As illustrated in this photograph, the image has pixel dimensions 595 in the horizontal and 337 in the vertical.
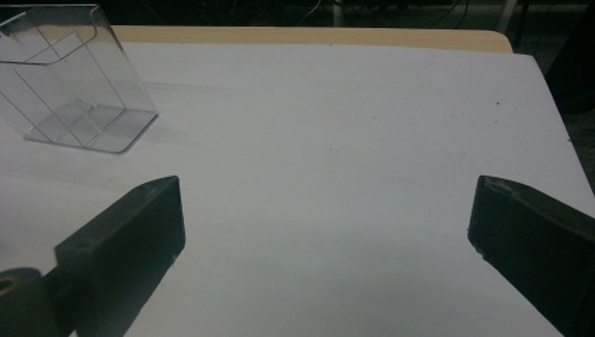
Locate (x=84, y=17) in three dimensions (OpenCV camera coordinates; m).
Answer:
(-0.157, -0.112, 0.225)

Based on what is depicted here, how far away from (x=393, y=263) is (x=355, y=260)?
0.069 ft

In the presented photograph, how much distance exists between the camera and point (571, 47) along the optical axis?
0.895 m

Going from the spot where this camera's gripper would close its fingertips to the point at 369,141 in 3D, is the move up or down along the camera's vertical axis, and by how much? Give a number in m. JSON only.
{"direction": "up", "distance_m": 0.027}

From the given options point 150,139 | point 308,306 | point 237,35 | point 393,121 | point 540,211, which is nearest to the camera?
point 540,211

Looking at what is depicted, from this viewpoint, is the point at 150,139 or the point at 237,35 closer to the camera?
the point at 150,139

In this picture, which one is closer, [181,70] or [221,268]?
[221,268]

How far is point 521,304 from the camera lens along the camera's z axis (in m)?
0.150

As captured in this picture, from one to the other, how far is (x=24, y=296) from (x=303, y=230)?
0.505 feet

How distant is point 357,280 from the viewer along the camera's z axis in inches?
6.57

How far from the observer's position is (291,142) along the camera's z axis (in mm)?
247

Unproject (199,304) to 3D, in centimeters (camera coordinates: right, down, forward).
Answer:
(-5.4, 7.5, 16.8)

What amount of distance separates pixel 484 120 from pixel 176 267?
0.249 metres

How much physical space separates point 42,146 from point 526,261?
1.198ft

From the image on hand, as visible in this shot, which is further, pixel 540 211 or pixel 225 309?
pixel 225 309

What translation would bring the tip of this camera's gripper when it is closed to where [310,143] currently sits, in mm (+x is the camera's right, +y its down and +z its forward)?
(2, -26, 131)

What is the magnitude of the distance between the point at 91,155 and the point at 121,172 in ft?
0.147

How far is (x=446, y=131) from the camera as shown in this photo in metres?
0.235

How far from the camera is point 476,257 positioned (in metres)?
0.167

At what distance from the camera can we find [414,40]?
14.51 inches

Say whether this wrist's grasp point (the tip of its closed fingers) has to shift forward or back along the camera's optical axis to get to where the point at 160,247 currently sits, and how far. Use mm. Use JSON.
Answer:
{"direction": "back", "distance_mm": 35}

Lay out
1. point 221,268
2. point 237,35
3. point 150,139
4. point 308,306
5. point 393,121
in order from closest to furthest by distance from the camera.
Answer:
point 308,306
point 221,268
point 393,121
point 150,139
point 237,35

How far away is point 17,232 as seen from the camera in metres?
0.218

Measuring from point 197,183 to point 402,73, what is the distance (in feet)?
0.701

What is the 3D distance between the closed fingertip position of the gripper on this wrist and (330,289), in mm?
80

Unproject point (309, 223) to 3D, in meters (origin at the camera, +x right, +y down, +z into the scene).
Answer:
(0.008, 0.036, 0.194)

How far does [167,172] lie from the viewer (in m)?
0.241
